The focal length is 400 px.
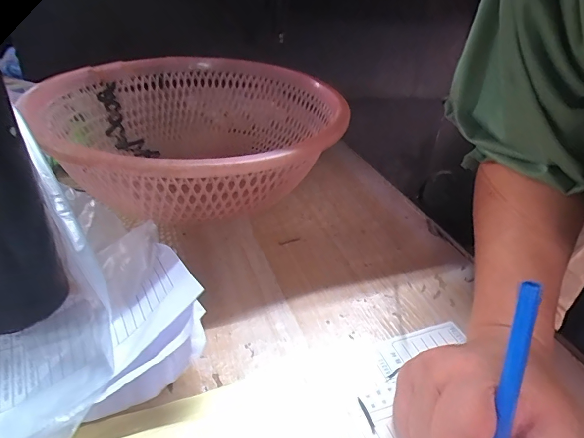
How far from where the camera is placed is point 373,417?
251 mm

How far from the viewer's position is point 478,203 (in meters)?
0.337

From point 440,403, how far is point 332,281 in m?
0.167

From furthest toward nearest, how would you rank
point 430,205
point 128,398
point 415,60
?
point 430,205 → point 415,60 → point 128,398

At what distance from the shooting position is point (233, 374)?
0.876 ft

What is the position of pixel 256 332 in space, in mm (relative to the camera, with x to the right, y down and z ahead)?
(-27, 86, 299)

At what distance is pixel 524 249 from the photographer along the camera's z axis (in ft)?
0.916

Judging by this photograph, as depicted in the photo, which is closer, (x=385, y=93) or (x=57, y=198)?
(x=57, y=198)

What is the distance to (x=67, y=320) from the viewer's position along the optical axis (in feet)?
0.953

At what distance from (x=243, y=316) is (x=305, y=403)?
0.280ft

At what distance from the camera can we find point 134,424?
23.5cm

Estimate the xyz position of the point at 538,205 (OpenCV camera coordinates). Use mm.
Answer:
(181, -10, 292)

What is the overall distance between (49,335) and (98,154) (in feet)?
0.436

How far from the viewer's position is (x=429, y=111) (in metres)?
1.085

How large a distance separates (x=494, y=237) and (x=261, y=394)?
206 millimetres

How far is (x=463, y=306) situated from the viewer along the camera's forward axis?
0.336m

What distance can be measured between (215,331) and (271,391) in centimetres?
6.5

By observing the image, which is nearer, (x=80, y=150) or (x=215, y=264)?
(x=80, y=150)

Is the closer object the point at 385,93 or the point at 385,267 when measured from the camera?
the point at 385,267

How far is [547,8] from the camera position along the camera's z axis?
0.219 m

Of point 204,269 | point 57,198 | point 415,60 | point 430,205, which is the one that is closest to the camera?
point 57,198

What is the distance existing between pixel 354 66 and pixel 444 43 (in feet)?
0.820

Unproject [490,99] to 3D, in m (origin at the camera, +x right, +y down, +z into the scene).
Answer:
(0.156, -0.094, 0.313)
